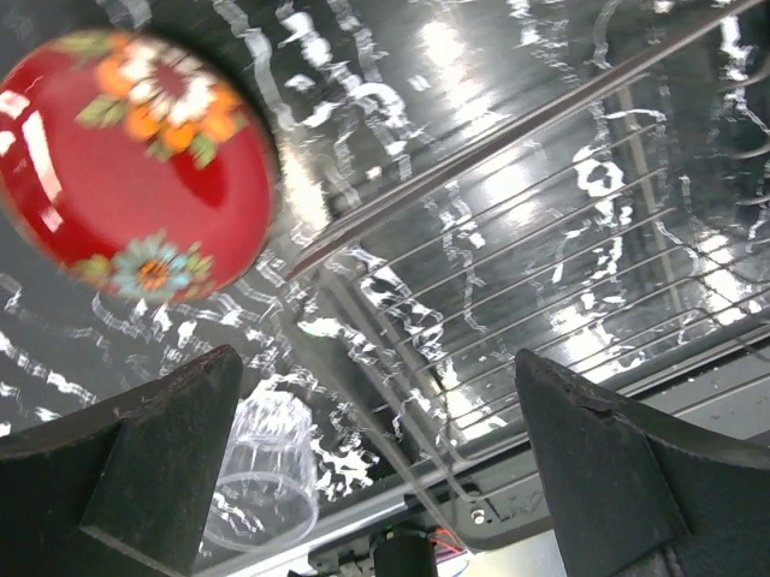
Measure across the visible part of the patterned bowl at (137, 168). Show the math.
True span ≈ 15.6 cm
Edges: (137, 35), (137, 297)
Apparent span = 297 - 35 = 262 px
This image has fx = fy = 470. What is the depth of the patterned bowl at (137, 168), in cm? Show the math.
Distance = focal length × true span / apparent span = 470 × 15.6 / 262 = 28.0 cm
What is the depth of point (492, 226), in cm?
32.3
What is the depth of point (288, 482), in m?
0.308
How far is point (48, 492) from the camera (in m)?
0.061
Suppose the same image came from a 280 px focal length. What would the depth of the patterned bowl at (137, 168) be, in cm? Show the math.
Distance = focal length × true span / apparent span = 280 × 15.6 / 262 = 16.7 cm
